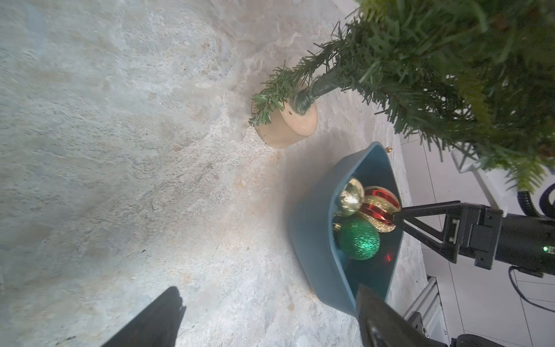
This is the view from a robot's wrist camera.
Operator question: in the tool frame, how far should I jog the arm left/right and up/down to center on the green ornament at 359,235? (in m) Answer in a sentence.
The alignment correction needed for the green ornament at 359,235 in the gripper's own frame is 0.123 metres to the right and 0.099 metres down.

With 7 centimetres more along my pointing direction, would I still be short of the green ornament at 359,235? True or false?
True.

